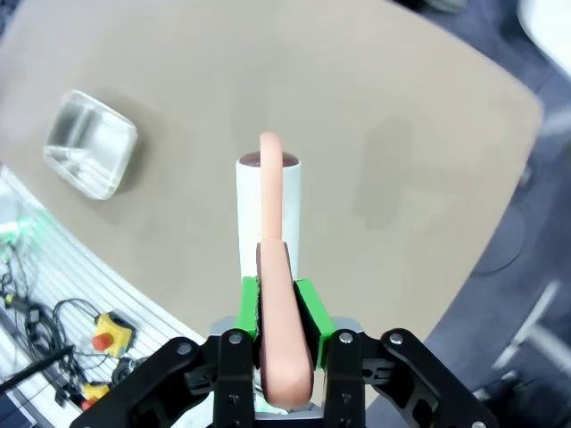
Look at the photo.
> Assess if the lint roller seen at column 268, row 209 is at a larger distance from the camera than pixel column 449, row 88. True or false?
False.
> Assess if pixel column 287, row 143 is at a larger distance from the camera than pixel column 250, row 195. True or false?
True.
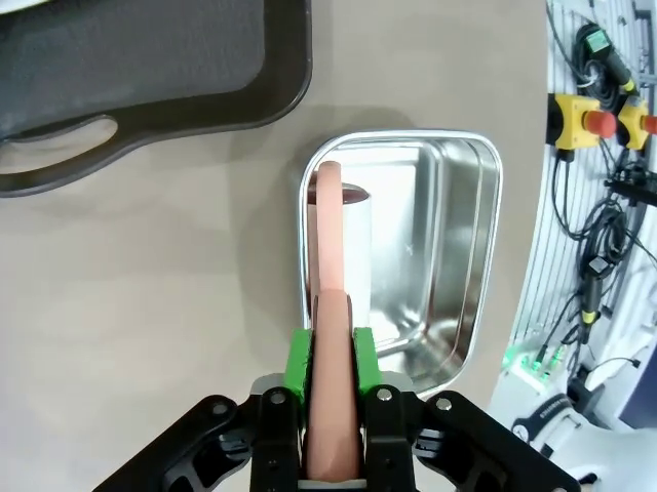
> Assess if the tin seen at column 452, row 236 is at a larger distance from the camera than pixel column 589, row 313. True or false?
False.
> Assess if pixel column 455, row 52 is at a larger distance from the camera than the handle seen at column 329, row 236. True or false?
True.
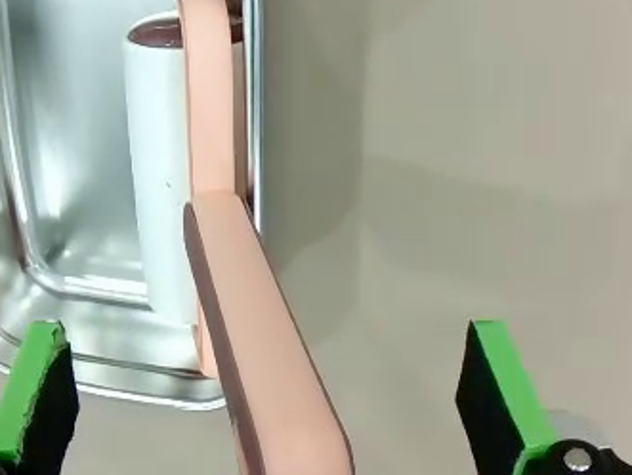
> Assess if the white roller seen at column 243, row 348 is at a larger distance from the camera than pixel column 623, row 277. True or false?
False.
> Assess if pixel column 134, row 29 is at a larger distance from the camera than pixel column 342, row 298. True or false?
False.
